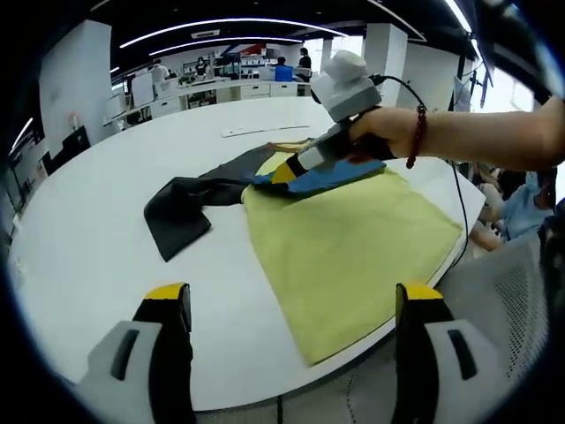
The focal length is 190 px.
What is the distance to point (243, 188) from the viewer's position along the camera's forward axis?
12.16 inches

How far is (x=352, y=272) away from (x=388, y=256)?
0.06 m

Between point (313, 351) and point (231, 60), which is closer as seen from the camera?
point (313, 351)

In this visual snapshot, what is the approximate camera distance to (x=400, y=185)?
14.31 inches

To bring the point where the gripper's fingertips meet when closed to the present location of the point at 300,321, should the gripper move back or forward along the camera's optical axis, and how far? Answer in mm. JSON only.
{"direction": "forward", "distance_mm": 41}

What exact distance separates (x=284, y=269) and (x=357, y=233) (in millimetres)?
119

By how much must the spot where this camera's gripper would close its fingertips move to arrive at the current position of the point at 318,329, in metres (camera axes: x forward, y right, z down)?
(0.036, 0.030, 0.072)

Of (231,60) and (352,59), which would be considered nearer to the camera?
(352,59)

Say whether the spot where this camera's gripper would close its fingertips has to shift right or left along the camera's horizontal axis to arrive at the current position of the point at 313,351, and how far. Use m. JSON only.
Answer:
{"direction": "right", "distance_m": 0.025}

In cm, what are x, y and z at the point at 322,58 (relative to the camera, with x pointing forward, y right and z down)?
(480.1, 108.7, -512.6)

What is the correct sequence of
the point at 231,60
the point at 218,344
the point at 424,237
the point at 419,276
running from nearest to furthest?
the point at 218,344, the point at 419,276, the point at 424,237, the point at 231,60

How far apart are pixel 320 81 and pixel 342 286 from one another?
0.23 m

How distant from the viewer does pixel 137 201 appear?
0.28 metres

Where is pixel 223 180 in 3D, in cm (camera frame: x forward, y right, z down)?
(30.7, -11.6, -4.9)

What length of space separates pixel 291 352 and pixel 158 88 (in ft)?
8.17

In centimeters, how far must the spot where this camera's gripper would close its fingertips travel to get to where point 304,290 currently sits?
8.1

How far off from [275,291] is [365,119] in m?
0.21

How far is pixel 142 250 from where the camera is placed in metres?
0.20

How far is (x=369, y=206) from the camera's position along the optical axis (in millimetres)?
303

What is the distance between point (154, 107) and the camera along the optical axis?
1.46 meters

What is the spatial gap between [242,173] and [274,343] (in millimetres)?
293

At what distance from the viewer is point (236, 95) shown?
2.13 m

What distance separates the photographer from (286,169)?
9.44 inches

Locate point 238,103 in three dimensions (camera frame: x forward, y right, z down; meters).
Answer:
(0.855, -0.277, -0.558)

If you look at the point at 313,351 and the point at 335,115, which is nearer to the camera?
the point at 313,351

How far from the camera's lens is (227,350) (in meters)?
0.14

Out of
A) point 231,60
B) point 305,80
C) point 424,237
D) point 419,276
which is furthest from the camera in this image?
point 231,60
